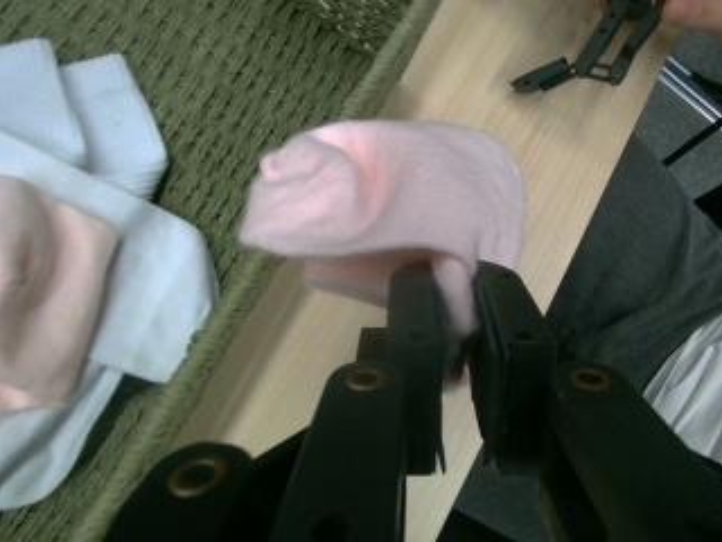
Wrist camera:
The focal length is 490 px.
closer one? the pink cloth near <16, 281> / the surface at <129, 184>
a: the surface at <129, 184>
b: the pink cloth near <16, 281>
b
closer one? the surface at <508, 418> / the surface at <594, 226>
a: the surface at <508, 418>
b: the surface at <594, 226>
a
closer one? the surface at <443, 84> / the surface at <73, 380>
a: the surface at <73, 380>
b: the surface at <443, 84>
a
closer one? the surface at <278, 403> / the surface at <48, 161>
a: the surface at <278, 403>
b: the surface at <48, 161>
b
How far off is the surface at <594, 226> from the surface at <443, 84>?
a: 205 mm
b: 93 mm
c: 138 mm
a
